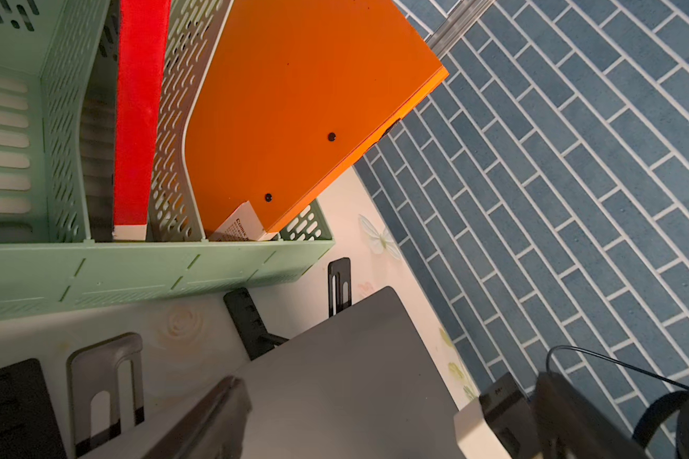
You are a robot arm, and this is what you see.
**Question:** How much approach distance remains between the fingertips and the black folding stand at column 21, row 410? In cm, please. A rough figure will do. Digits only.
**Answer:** 8

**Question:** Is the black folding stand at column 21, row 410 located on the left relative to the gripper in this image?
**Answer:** Yep.

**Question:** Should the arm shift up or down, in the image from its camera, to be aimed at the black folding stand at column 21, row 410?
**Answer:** down

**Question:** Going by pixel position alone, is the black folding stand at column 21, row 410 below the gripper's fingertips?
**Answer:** Yep.

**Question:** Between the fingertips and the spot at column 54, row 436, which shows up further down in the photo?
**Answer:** The spot at column 54, row 436.

